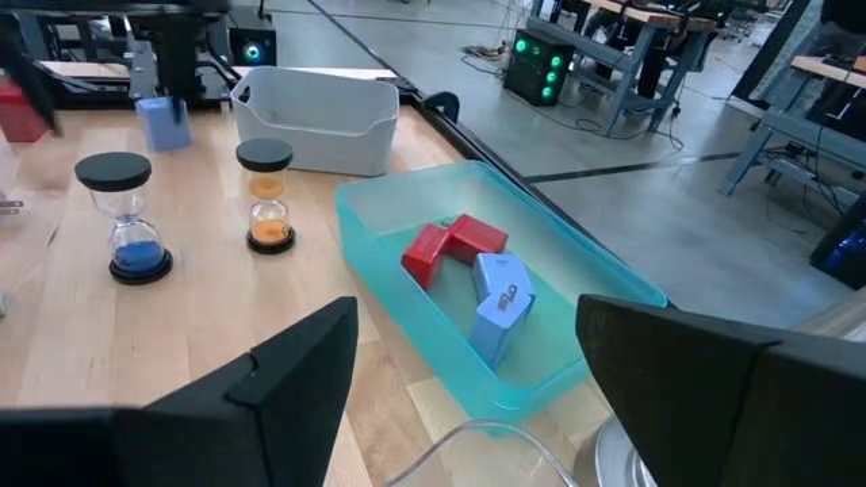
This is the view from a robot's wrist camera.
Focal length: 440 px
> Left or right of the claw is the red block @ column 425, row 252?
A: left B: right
A: left
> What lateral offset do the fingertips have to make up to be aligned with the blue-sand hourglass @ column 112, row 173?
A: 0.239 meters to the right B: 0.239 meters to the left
B: 0.239 meters to the left
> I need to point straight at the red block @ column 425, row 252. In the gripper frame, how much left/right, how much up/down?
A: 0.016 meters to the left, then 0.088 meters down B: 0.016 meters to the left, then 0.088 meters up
A: 0.016 meters to the left, then 0.088 meters down
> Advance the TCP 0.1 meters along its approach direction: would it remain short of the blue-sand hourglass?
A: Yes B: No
A: Yes
